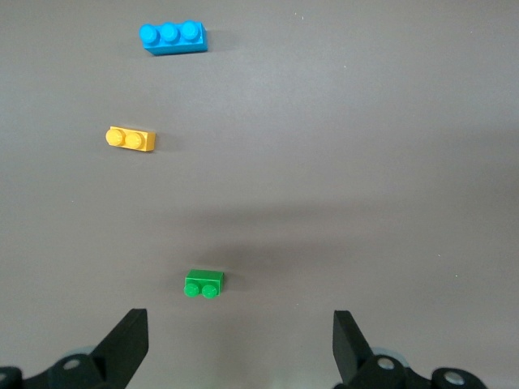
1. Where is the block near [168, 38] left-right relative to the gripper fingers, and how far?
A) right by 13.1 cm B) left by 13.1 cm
B
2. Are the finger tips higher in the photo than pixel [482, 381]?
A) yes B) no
A
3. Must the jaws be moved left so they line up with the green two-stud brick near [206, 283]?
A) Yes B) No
A
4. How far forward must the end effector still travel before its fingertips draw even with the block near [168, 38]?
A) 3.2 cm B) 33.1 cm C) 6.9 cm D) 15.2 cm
B
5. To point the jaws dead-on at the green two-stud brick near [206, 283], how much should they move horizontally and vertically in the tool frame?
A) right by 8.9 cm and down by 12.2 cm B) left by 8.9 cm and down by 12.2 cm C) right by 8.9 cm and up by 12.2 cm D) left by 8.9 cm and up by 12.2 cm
B
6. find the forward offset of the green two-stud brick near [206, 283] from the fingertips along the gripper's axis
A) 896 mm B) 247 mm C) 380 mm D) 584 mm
C
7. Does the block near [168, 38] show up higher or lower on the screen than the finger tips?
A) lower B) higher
B
